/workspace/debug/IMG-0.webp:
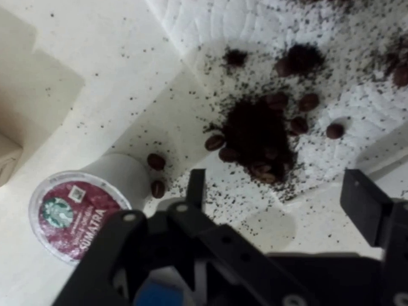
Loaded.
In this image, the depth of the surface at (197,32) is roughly 15.1 centimeters.
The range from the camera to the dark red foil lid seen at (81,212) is 13.8 centimeters.
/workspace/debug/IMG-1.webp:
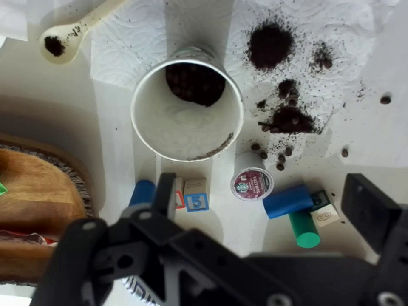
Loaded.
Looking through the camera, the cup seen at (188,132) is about 28.6 centimeters away.
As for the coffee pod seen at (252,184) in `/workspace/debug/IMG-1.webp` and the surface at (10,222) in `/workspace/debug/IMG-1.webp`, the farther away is the surface at (10,222) in `/workspace/debug/IMG-1.webp`.
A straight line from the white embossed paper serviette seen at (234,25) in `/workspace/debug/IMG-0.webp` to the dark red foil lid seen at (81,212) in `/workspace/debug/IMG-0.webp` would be 11.0 centimeters long.
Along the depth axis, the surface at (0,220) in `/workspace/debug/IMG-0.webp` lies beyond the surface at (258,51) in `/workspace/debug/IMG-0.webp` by 5.2 centimeters.
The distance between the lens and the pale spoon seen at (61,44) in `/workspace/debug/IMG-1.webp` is 32.5 centimeters.
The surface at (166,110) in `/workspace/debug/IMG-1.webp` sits 30.8 centimeters from the camera.
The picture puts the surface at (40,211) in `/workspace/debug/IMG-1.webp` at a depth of 43.4 centimeters.
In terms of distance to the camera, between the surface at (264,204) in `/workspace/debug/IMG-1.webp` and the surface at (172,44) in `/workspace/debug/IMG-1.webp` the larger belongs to the surface at (264,204) in `/workspace/debug/IMG-1.webp`.
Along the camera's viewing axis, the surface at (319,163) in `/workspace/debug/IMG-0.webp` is 16.4 centimeters out.
